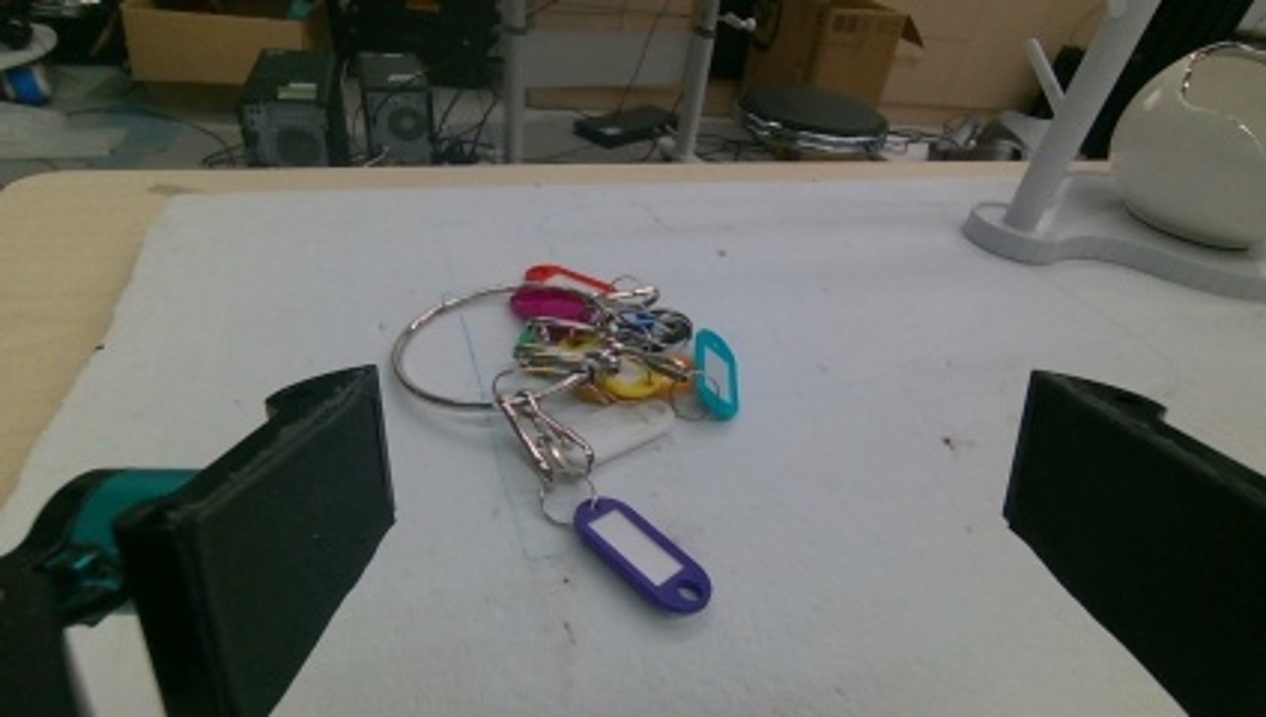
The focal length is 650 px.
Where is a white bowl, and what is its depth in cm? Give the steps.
Pixel: (1189, 138)
Edges: (1188, 55), (1188, 237)
Apparent size = 237 - 55 = 182 px
Real size: about 11.5 cm
Depth = focal length * real size / apparent size = 650 * 11.5 / 182 = 41.1 cm
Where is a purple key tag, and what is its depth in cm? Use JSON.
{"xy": [640, 554], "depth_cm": 19.3}
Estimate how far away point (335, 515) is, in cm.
7.5
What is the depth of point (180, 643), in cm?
5.5
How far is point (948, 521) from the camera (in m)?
0.223
